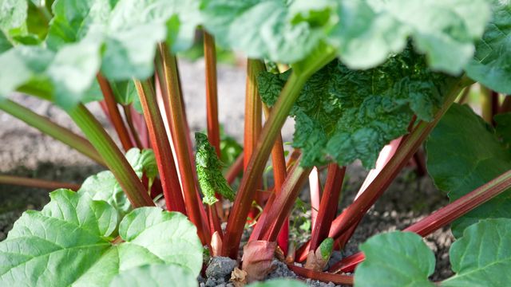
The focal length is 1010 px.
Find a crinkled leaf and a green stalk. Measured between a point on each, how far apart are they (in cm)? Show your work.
Crinkled leaf: at (358, 107), depth ≈ 127.5 cm
Green stalk: at (267, 149), depth ≈ 126.8 cm
Difference in the image plane ≈ 12.7 cm
Depth difference = 127.5 - 126.8 = 0.7 cm
Straight-line distance = √(difference in the image plane² + depth difference²) = √(12.7² + 0.7²) = 12.7 cm
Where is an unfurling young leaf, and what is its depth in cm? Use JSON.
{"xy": [210, 171], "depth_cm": 132.5}
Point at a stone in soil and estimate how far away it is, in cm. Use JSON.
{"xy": [220, 267], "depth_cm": 132.1}
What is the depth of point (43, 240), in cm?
128.0
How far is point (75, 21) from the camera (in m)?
1.22
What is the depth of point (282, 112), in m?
1.23
